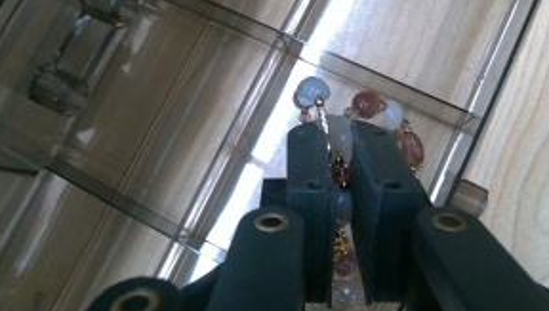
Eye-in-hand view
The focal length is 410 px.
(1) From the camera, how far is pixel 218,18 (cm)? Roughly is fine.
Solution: It's roughly 16 centimetres from the lens.
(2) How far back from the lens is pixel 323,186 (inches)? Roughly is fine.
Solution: Estimated at 3 inches.
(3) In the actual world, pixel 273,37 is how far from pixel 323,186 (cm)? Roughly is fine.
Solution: Straight line: 9 centimetres.
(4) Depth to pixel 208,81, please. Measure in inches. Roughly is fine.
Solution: Depth: 6 inches.
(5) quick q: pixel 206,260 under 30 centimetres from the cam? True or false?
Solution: true
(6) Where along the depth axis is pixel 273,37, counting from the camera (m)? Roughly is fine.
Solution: About 0.15 metres from the camera.
